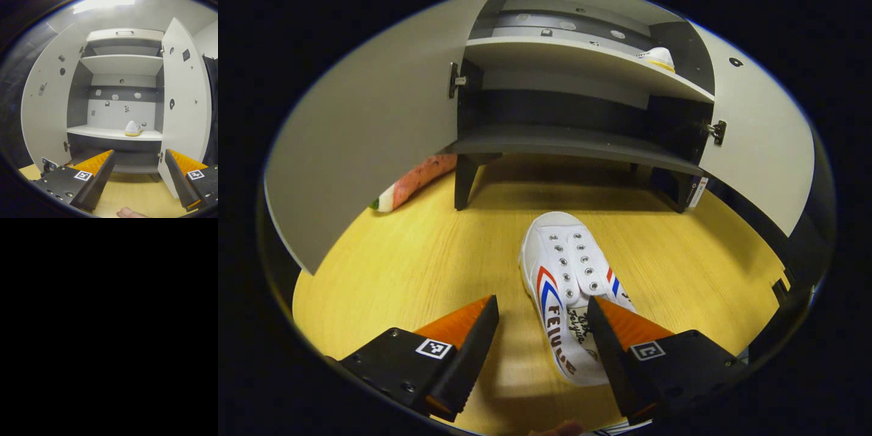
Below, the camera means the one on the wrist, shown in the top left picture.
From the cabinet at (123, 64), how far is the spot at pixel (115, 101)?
~31.1 centimetres
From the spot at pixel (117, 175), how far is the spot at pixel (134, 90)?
~69.0 centimetres
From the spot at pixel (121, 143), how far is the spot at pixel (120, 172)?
~29.0 centimetres
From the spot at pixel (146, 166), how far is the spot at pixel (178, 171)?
~49.8 centimetres
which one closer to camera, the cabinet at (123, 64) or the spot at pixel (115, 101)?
the cabinet at (123, 64)
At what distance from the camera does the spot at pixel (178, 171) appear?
~6.2 centimetres
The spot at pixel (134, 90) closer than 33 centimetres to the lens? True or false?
false
